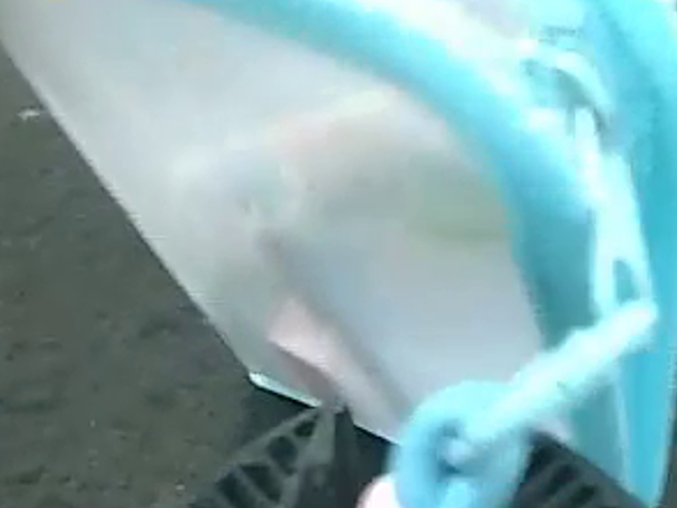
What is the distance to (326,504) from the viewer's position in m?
0.123

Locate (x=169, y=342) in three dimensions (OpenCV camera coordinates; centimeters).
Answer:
(-4.8, 2.6, 30.9)

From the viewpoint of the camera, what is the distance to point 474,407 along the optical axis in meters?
0.109

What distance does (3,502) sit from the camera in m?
0.263

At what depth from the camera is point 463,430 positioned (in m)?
0.109

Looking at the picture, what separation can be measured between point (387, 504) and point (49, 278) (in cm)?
24.1

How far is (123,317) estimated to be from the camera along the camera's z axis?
1.049 ft

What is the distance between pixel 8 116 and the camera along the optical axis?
0.411m

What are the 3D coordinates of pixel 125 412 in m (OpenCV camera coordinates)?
(-0.056, 0.042, 0.286)

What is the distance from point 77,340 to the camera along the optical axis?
0.312m

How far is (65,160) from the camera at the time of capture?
0.389 meters

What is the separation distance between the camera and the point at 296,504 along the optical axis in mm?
113

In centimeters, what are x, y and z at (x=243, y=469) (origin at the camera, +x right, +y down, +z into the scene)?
(-1.0, 2.4, 11.7)
